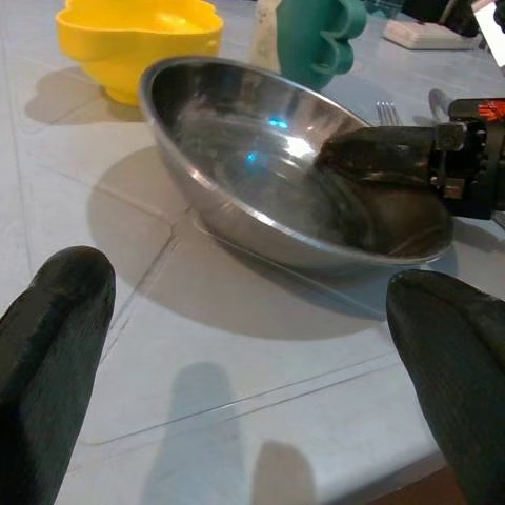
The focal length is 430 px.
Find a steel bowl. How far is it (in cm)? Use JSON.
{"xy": [241, 132], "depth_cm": 26.3}
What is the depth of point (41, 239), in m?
0.180
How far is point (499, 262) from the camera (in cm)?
21.7
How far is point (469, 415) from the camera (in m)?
0.069
